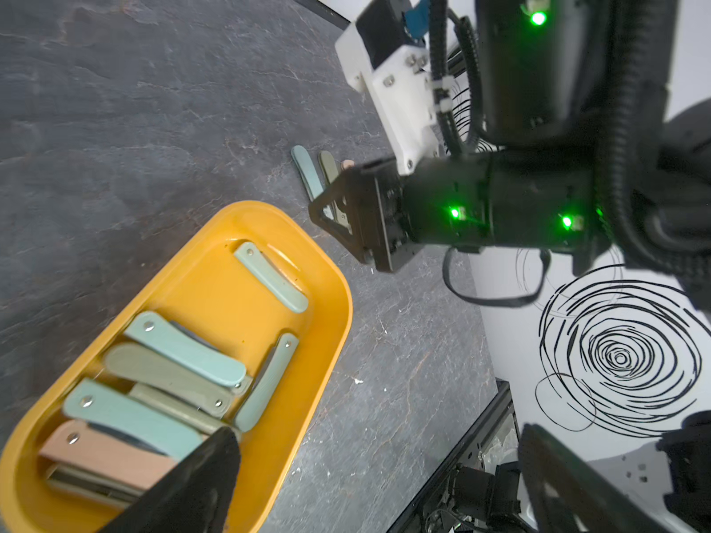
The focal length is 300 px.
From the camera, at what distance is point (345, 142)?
0.465m

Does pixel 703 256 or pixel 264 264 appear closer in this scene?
pixel 703 256

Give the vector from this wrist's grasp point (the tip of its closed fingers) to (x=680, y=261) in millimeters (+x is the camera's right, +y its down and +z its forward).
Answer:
(129, -54, 20)

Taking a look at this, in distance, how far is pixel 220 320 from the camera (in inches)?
11.63

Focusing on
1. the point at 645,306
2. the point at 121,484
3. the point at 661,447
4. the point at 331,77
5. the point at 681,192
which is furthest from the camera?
the point at 645,306

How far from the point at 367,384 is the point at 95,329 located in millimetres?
293

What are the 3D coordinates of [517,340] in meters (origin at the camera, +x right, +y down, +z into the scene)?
(0.387, 0.163, 0.678)

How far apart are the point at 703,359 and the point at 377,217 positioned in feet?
2.212

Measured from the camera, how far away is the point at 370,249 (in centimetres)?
20.6

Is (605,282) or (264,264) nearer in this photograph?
(264,264)

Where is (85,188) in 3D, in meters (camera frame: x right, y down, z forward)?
(-0.210, -0.058, 0.251)

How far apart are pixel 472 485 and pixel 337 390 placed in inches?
11.11

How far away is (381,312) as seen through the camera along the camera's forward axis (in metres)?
0.453

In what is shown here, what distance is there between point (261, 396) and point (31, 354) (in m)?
0.163

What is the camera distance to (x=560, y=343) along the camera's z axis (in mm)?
619

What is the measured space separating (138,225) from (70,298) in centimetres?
6.9

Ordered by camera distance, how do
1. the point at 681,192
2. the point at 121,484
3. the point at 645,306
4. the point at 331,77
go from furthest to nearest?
1. the point at 645,306
2. the point at 331,77
3. the point at 121,484
4. the point at 681,192

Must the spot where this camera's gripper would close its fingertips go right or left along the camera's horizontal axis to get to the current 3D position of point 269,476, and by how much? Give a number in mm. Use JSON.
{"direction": "left", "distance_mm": 76}

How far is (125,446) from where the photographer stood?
0.222 metres

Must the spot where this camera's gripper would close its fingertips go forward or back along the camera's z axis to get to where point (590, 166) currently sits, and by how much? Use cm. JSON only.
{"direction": "forward", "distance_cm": 3.7}

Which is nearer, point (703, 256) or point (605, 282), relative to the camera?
point (703, 256)

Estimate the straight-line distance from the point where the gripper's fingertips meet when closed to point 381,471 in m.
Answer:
0.370

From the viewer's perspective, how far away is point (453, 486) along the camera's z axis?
0.467 meters

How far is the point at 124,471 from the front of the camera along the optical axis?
21.8 cm

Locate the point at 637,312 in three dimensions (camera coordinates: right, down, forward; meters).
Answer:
(0.534, 0.080, 0.521)

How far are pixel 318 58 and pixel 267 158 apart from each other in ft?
0.661

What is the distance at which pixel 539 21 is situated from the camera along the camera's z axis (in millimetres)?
109
